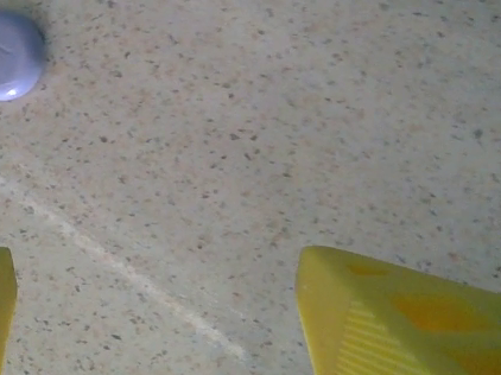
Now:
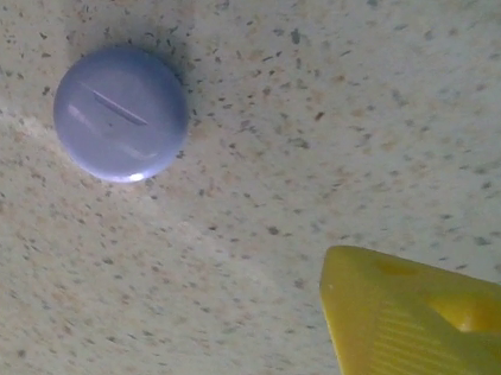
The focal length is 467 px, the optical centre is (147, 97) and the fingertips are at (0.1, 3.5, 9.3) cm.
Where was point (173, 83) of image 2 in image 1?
[35, 32]
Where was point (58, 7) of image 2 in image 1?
out of view
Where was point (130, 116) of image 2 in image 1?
[2, 48]
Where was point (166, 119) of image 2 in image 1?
[24, 51]
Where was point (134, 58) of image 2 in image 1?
[11, 15]
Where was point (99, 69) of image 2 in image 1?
out of view
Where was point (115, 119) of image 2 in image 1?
out of view
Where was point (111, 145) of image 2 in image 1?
out of view
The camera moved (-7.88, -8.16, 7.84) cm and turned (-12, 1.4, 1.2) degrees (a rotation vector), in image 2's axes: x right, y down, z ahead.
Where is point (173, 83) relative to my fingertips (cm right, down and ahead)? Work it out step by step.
Match in image 1: (35, 32)
Lens distortion: small
With the camera's turn undone = (35, 32) rotated by (12, -1.4, -1.2) degrees = (14, -70)
Disparity in x = 14 - 173 = -159 px
Pixels from centre = 14 - 147 = -133 px
Depth = (focal length · move right - pixels from centre · move ahead) / disparity = (467 · (-7.88) - (-133) · 7.84) / (-159) = (-3679.96 - (-1042.72)) / (-159) = -2637.24 / (-159) = 16.6 cm
Right of the camera = (x - centre x) · depth / focal length = (173 - 147) · 16.6 / 467 = 0.9 cm
Down from the camera = (y - centre y) · depth / focal length = (83 - 97) · 16.6 / 467 = -0.5 cm
Offset = (right, down, depth) - fingertips = (0.9, -0.5, 16.6) - (0.1, 3.5, 9.3) = (0.8, -4.0, 7.3) cm
Between the fingers? no
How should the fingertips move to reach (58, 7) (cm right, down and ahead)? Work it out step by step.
Match in image 1: out of view, so can't triangulate
Depth by eye ≈ 17.7 cm
Right of the camera = (x - centre x) · depth / focal length = (58 - 147) · 17.7 / 467 = -3.4 cm
Down from the camera = (y - centre y) · depth / focal length = (7 - 97) · 17.7 / 467 = -3.4 cm
Offset = (right, down, depth) - fingertips = (-3.4, -3.4, 17.7) - (0.1, 3.5, 9.3) = (-3.5, -6.9, 8.4) cm
Between the fingers? no
